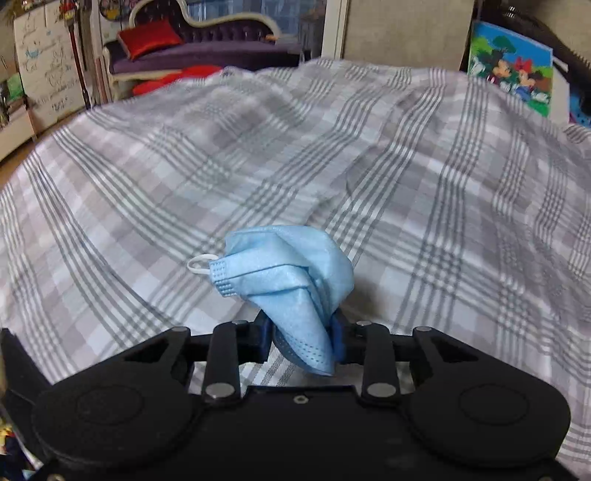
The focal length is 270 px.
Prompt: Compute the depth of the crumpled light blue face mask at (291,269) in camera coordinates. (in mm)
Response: 111 mm

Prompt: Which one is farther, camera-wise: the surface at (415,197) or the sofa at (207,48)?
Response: the sofa at (207,48)

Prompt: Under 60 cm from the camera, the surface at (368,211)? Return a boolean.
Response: true

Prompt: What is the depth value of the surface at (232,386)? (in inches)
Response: 2.3 in

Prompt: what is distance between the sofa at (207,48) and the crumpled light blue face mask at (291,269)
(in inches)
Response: 64.3 in

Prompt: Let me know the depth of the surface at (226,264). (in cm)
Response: 11.9 cm

